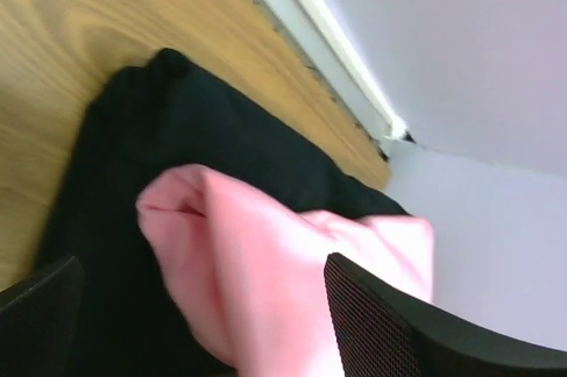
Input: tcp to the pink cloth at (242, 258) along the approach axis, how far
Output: About 1.2 centimetres
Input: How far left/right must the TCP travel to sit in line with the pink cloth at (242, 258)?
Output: Right 1.4 centimetres
